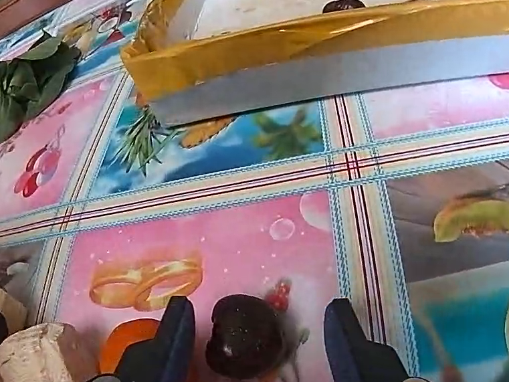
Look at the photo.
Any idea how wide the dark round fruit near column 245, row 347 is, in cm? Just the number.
2.3
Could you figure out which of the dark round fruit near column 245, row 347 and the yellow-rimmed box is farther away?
yellow-rimmed box
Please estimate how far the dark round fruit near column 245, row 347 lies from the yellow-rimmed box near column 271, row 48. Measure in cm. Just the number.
12.3
